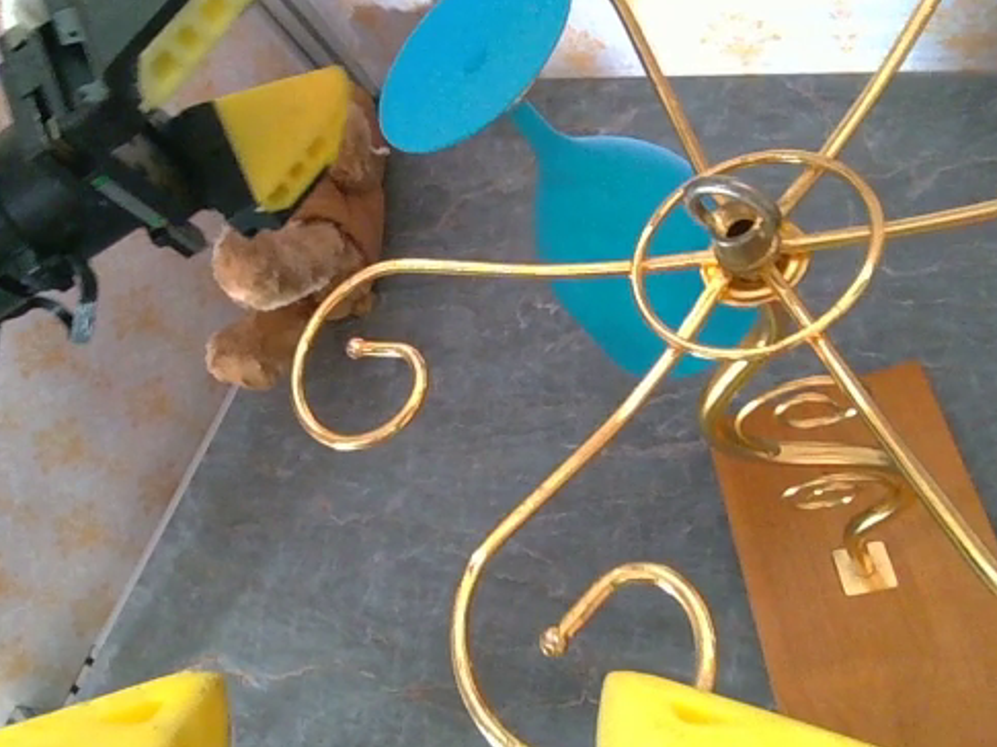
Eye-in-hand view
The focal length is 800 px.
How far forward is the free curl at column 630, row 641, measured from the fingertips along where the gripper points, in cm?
Only counting the approach direction, the free curl at column 630, row 641 is forward of the fingertip plane by 30.7 centimetres.
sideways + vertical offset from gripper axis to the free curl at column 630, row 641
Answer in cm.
Aligning the claw with the free curl at column 630, row 641 in gripper coordinates takes 13.2 centimetres to the right and 26.8 centimetres down.
